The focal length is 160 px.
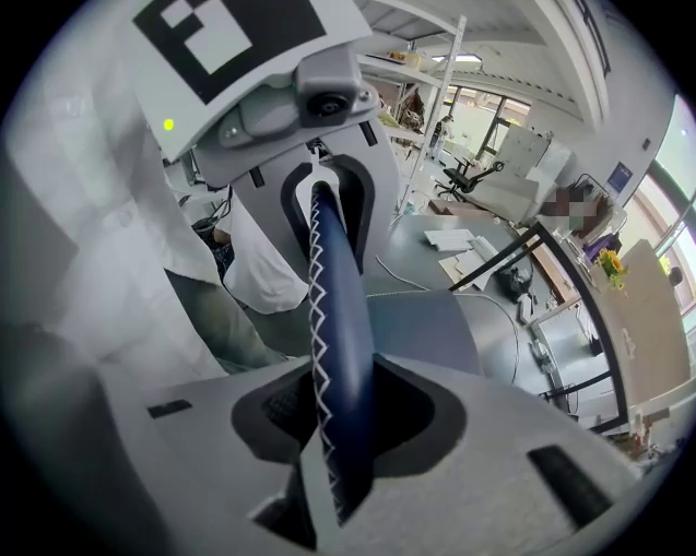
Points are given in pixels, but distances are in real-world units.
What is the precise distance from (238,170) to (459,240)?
5.727 ft

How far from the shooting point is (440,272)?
3.855 ft

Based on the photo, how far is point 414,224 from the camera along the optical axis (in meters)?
1.477

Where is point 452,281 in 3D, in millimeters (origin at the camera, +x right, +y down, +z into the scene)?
(798, 29, 1131)

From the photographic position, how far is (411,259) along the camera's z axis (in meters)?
1.218

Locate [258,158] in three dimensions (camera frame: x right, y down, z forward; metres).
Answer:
(-0.047, -0.062, 0.068)

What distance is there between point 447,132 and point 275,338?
5.540 metres

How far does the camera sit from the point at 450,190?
2.582 meters

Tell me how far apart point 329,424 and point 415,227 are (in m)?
1.616

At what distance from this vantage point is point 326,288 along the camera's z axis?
0.085m

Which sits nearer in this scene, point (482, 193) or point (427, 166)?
point (482, 193)

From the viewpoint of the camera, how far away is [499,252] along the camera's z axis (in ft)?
2.229

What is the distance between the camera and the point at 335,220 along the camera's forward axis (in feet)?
0.351

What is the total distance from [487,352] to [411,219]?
1.313 metres

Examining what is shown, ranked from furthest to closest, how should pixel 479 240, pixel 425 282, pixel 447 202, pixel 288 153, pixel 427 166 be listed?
pixel 427 166 > pixel 447 202 > pixel 479 240 > pixel 425 282 > pixel 288 153

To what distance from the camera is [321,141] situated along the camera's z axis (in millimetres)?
73

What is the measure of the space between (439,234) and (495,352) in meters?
1.070

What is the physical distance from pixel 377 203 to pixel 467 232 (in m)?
1.870

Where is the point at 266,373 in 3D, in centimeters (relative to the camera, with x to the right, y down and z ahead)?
(-4.1, 4.8, 7.1)

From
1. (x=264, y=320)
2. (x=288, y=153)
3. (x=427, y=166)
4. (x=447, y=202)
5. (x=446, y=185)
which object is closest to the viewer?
(x=288, y=153)

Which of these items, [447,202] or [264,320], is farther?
[447,202]

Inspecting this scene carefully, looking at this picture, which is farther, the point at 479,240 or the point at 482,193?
the point at 482,193

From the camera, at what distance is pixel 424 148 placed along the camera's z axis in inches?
38.68
